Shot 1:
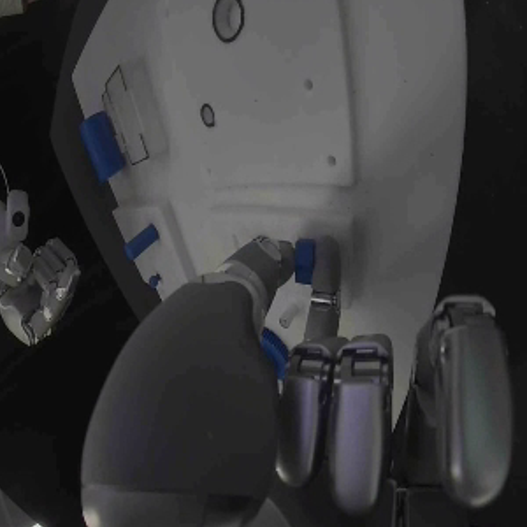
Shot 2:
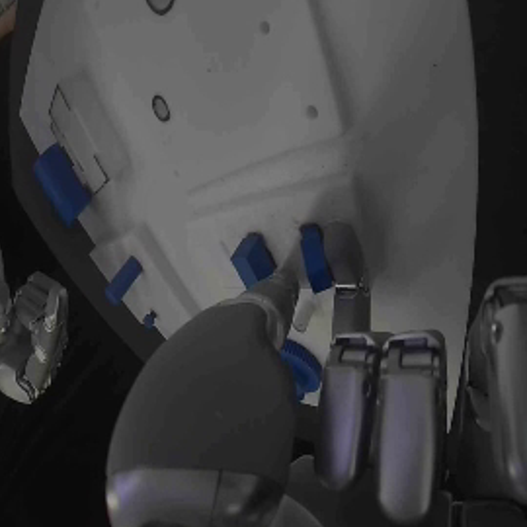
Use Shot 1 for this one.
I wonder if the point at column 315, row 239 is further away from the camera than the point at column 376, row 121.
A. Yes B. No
A. Yes
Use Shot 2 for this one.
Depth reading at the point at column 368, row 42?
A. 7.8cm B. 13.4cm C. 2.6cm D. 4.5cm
A. 7.8cm
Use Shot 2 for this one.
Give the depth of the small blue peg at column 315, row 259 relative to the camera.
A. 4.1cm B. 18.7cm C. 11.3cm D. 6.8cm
C. 11.3cm
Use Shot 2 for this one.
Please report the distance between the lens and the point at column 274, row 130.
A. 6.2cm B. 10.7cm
B. 10.7cm
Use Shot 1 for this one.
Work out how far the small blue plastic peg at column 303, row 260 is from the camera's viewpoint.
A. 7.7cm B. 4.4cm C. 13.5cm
C. 13.5cm
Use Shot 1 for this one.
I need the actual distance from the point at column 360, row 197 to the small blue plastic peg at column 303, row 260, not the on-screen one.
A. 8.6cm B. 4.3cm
B. 4.3cm
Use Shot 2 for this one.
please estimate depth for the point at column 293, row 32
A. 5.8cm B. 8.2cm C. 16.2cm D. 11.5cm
B. 8.2cm
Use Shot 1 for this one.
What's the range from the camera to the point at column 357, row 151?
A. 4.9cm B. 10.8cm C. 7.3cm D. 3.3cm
B. 10.8cm
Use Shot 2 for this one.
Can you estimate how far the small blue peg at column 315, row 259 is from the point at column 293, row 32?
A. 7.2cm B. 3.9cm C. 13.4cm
A. 7.2cm
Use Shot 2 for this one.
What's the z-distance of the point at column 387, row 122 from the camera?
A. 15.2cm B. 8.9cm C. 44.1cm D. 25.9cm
B. 8.9cm
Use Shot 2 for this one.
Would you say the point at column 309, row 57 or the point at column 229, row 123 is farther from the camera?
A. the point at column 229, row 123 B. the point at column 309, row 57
A. the point at column 229, row 123
